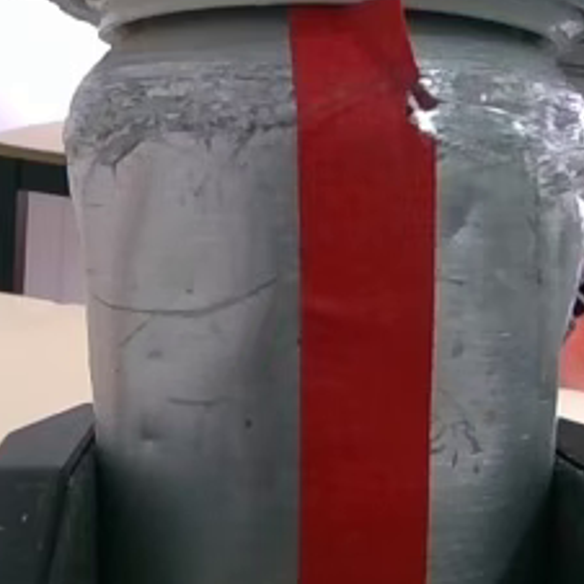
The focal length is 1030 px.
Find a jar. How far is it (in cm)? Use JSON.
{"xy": [313, 531], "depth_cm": 7.3}
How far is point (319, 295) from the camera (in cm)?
7.0
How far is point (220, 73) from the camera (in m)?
0.071
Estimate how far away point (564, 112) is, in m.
0.076
